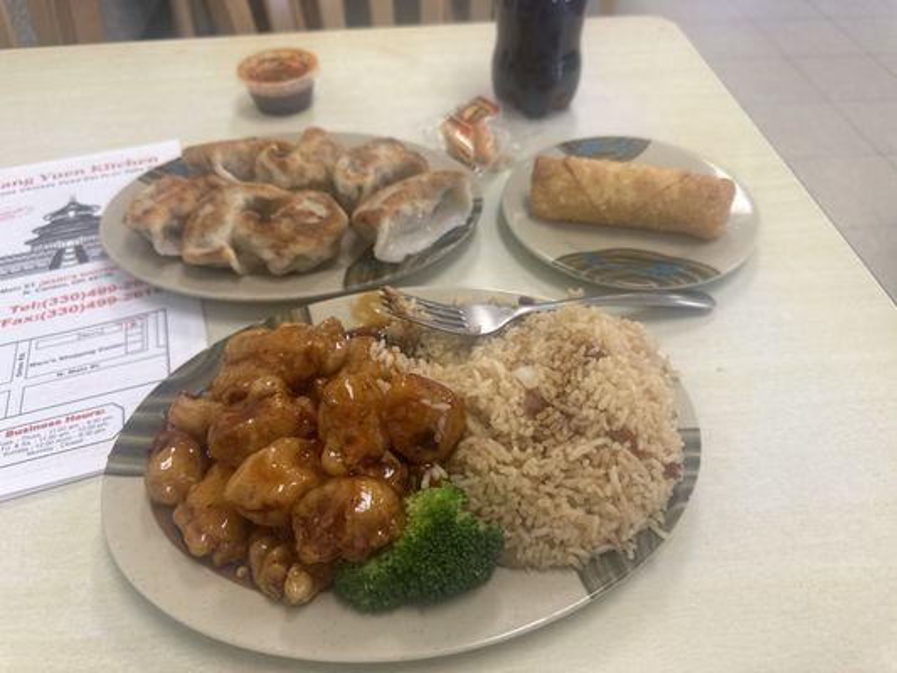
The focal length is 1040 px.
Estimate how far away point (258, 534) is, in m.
0.482
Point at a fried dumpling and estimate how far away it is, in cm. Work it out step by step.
Position in the image: (263, 229)
Edge pixels: (184, 233), (347, 224)
Span in the image = √((347 - 184)² + (233 - 224)²) = 163 px
Actual span ≈ 9.8 cm
Depth = focal length · actual span / span in the image = 1040 · 9.8 / 163 = 62.5 cm
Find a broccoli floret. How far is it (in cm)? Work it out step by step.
Position in the image: (424, 556)
Edge pixels: (345, 601), (495, 525)
Span in the image = √((495 - 345)² + (601 - 525)²) = 168 px
Actual span ≈ 7.4 cm
Depth = focal length · actual span / span in the image = 1040 · 7.4 / 168 = 45.8 cm
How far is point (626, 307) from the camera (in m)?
0.614
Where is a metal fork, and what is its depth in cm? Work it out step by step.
Position in the image: (505, 315)
Edge pixels: (391, 312), (714, 302)
Span in the image = √((714 - 391)² + (312 - 302)²) = 323 px
Actual span ≈ 17.7 cm
Depth = focal length · actual span / span in the image = 1040 · 17.7 / 323 = 57.0 cm
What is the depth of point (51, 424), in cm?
55.1
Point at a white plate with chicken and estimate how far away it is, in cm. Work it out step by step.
Position in the image: (401, 480)
Edge pixels: (103, 515), (699, 439)
Span in the image = √((699 - 103)² + (515 - 439)²) = 601 px
Actual span ≈ 28.1 cm
Depth = focal length · actual span / span in the image = 1040 · 28.1 / 601 = 48.6 cm
